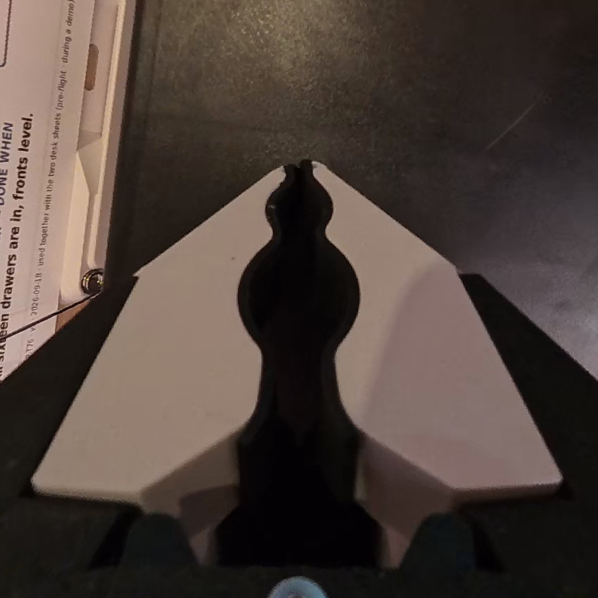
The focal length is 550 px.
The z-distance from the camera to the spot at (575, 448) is 71 millimeters.
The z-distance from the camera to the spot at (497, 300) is 92 millimeters.
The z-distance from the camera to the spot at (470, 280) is 96 millimeters.
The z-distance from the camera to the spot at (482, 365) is 81 millimeters.
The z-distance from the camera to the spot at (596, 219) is 143 millimeters.
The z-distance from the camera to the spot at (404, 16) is 137 millimeters.
